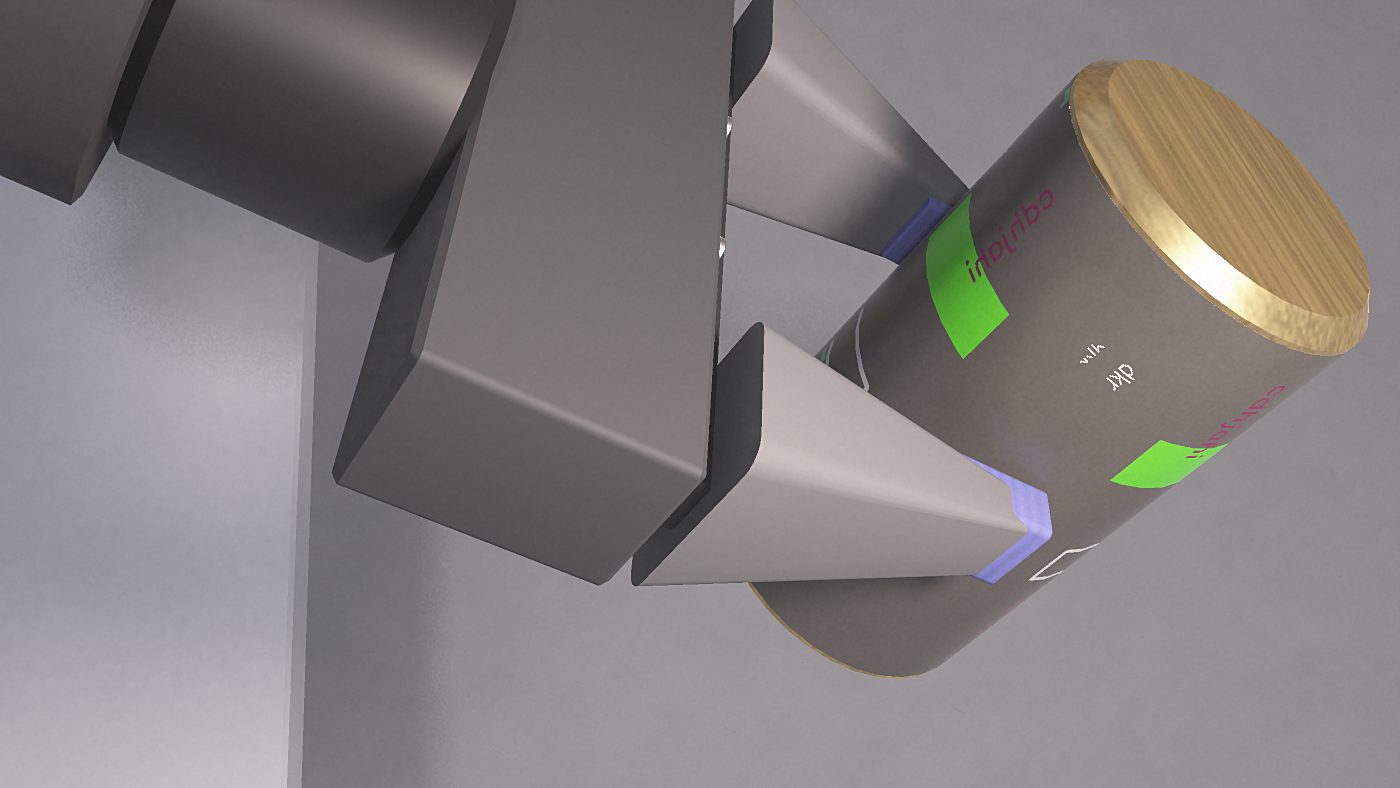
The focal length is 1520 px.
Q: distance between the spot at 233,597 and the can at 1090,334 in centimetres? No need to be exact. -> 45 centimetres
In this picture, how far from the camera is the can at 1090,334 in centimetres? No need to be exact. -> 25 centimetres
The spot at 1259,105 closer than 100 centimetres to the lens? Return a boolean. -> false
Checking: how far is the spot at 89,525 from my camera right now in centimetres? No need to be exact. -> 63 centimetres
I'm wondering how far the spot at 1259,105 is from the spot at 71,167. Answer in centimetres. No need to be exact. -> 158 centimetres
What margin of depth does the spot at 1277,125 have over the spot at 450,583 in centimetres? No need to be exact. -> 28 centimetres
How far away does the spot at 71,167 sit from the point where this was shot in centimetres? No need to be exact. -> 22 centimetres
